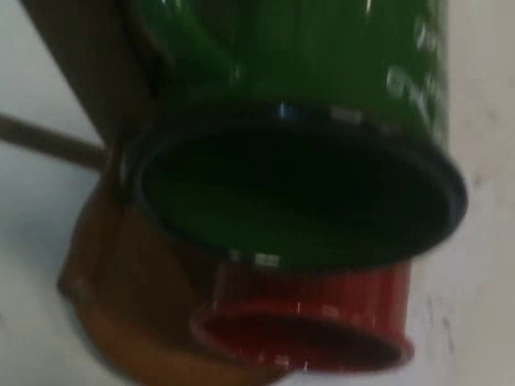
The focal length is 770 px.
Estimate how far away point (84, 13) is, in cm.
17.0
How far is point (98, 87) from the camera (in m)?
0.202
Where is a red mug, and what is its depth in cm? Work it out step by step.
Location: (315, 305)
Endpoints: (193, 318), (405, 318)
Size in the image = 405 - 193 = 212 px
Actual size: about 8.6 cm
Distance from the camera = focal length * actual size / size in the image = 770 * 8.6 / 212 = 31.2 cm
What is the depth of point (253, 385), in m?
0.395
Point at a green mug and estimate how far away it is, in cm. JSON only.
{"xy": [278, 177], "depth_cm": 23.7}
